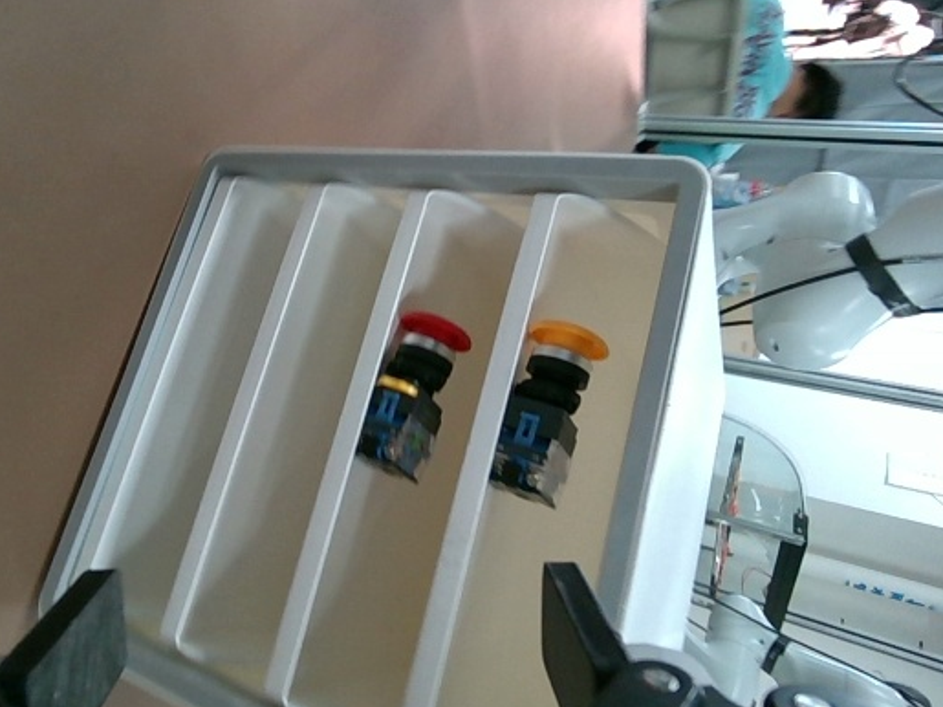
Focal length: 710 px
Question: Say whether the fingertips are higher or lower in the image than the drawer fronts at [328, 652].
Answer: higher

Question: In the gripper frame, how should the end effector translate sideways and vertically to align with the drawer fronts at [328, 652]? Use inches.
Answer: left by 1 / down by 4

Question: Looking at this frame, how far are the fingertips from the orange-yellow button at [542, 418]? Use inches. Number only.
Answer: 6

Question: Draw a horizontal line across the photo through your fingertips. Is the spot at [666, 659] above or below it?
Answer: below

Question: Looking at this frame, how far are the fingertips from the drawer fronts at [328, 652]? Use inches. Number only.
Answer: 7

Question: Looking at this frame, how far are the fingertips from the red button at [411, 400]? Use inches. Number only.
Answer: 7

